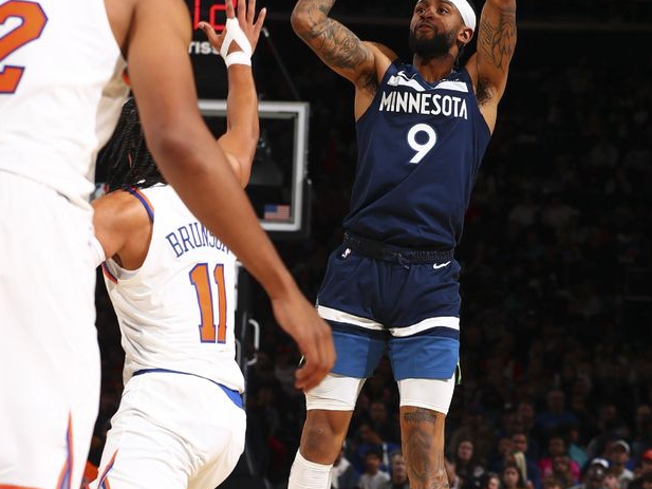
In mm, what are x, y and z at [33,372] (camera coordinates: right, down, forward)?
(-567, 247, 4732)

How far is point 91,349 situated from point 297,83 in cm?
3269

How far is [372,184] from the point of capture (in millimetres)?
10005

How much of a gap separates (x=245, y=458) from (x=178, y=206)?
9590mm

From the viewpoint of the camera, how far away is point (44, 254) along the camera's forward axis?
4.82 metres

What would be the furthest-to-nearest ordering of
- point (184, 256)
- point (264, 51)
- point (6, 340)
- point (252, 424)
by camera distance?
point (264, 51) → point (252, 424) → point (184, 256) → point (6, 340)

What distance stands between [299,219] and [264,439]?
5755 millimetres

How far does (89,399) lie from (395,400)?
799 inches

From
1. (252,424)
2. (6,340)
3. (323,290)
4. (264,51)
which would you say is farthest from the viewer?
(264,51)

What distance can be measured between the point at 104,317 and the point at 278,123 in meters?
3.22

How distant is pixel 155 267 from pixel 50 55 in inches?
105

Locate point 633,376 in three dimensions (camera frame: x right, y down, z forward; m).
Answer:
(3.38, 1.45, 26.78)

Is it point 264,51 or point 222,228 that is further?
point 264,51

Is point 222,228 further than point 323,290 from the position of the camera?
No

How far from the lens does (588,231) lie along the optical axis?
3249 centimetres

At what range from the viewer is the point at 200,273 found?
7.83 meters

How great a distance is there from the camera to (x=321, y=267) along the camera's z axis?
31350 millimetres

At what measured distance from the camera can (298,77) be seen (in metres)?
37.9

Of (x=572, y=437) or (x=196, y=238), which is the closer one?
(x=196, y=238)

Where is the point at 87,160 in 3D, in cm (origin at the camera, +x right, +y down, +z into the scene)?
(-50, -18, 512)

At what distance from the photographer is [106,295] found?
100.0 ft

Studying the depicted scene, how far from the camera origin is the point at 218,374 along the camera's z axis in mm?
7809

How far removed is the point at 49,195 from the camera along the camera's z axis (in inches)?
193
